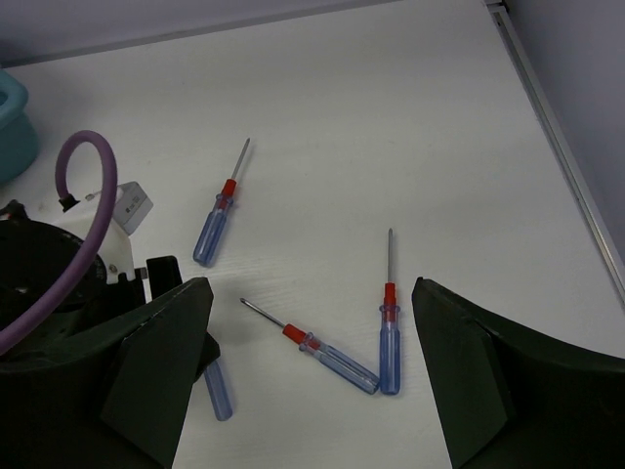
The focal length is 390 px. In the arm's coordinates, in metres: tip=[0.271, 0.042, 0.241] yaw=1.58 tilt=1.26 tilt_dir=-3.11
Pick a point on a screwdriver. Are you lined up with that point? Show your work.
Screwdriver: at (326, 354)
Where the gripper would land if lowered vertically: (336, 351)
Offset right in the image ≈ -0.009 m
Offset up in the image ≈ -0.002 m
Image right, in the arm's axes = (cos(yaw), sin(yaw)) = (cos(1.58), sin(1.58)) = (-0.009, 1.000)
Image up, in the arm's axes = (-sin(yaw), cos(yaw)) = (-1.000, -0.009)
Move = offset right × image right + offset up × image up = -0.009 × (-0.009, 1.000) + (-0.002) × (-1.000, -0.009) = (0.002, -0.009) m
Goal = tip + move = (0.271, 0.042) + (0.002, -0.009) = (0.273, 0.033) m
Distance to move = √(0.002² + (-0.009)²) = 0.009 m
Lined up (within 0.02 m)? 0.009 < 0.02, so yes
